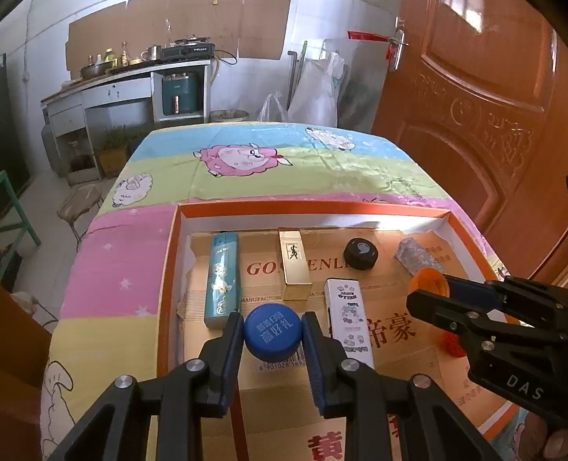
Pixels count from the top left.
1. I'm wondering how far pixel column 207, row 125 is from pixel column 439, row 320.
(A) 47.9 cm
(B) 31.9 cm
A
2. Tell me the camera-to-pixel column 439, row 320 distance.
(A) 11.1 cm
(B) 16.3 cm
A
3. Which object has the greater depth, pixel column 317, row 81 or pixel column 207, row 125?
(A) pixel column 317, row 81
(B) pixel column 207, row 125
A
